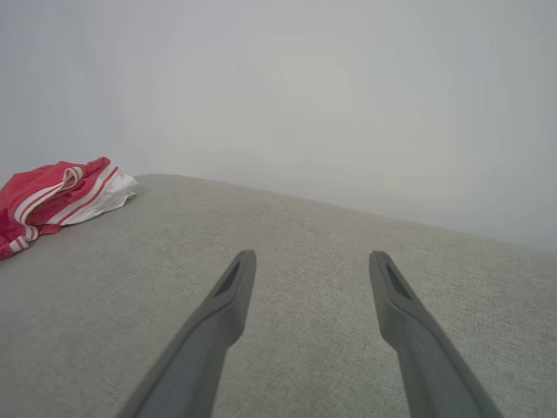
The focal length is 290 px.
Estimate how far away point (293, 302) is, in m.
0.233
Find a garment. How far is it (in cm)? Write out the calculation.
Position in the image: (36, 209)
Endpoints: (17, 173), (46, 235)
Apparent size = √((46 - 17)² + (235 - 173)²) = 68 px
Real size ≈ 8.7 cm
Depth = focal length × real size / apparent size = 290 × 8.7 / 68 = 37.1 cm
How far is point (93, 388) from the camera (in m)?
0.191
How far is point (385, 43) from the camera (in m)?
0.375
